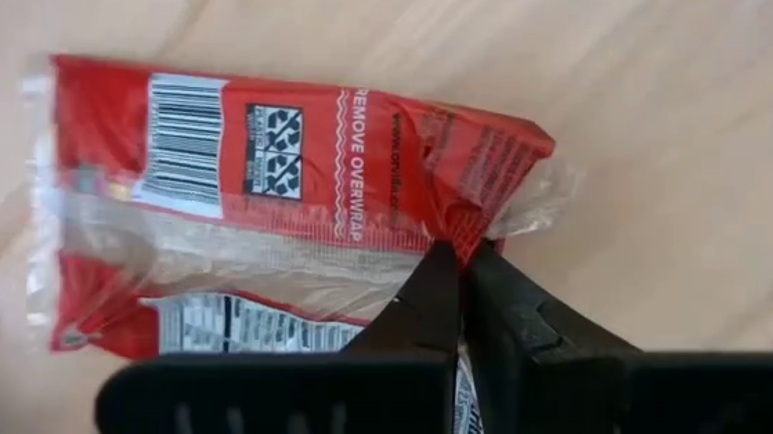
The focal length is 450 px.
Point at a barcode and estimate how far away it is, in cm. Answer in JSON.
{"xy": [179, 187], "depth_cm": 12.8}
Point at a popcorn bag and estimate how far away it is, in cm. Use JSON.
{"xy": [249, 198], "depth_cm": 12.3}
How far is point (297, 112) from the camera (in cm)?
11.6
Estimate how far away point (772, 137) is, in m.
0.127
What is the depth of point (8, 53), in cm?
14.5
